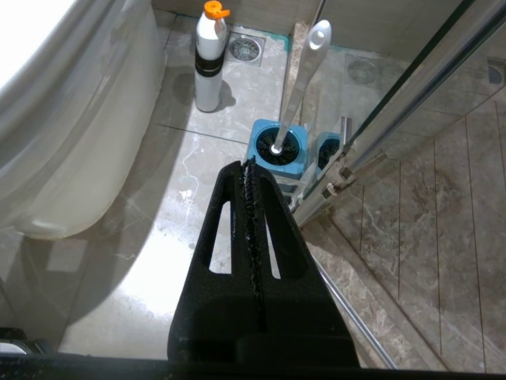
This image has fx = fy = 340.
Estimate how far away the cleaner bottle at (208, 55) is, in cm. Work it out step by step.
Physical size: about 5.3 cm
Endpoints: (195, 54), (223, 57)
Apparent size = sqrt((223 - 195)^2 + (57 - 54)^2) = 28 px
Distance from the camera = focal length * physical size / apparent size = 340 * 5.3 / 28 = 64.4 cm
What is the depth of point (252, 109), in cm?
80.5
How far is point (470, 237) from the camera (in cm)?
66.3
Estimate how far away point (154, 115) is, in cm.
78.1
